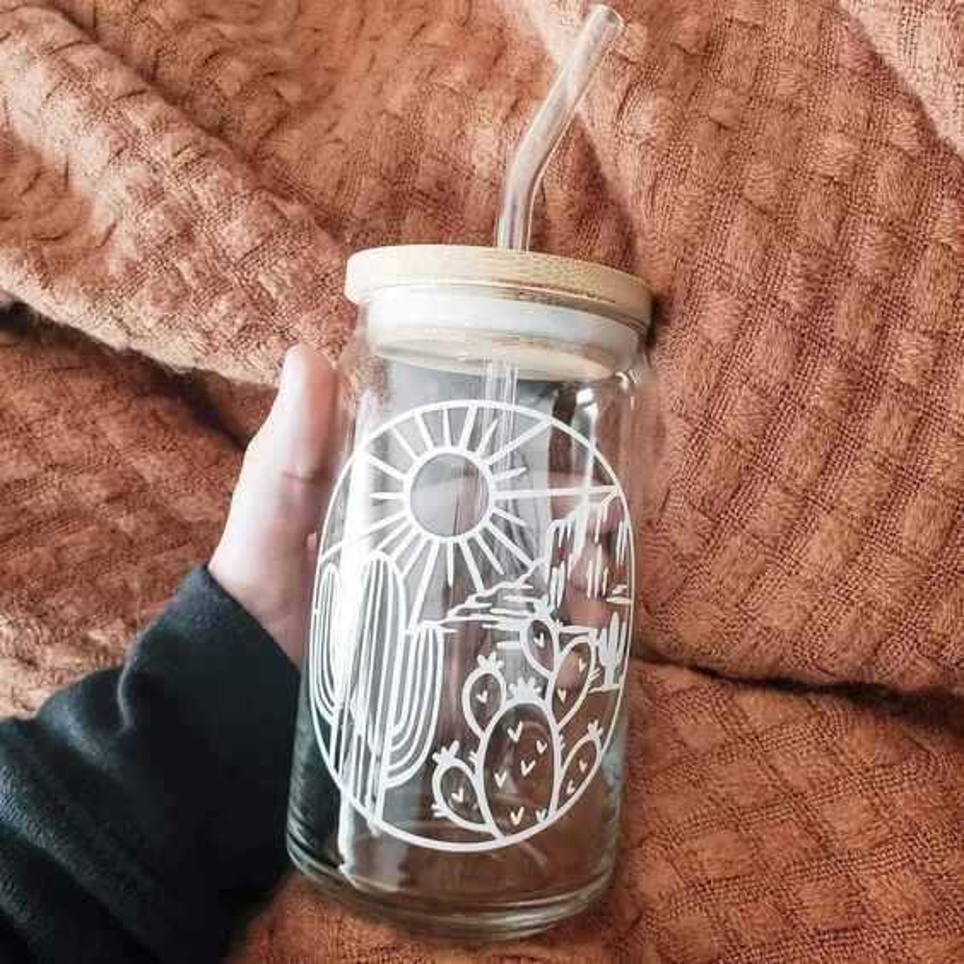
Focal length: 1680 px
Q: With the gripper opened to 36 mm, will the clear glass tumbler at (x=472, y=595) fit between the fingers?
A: no
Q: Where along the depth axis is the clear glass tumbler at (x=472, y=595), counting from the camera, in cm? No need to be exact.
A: 38
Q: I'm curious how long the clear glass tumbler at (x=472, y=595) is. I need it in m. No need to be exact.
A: 0.16
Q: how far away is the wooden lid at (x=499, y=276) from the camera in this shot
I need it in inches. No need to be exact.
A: 14
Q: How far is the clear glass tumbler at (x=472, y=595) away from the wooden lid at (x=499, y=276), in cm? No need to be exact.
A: 7
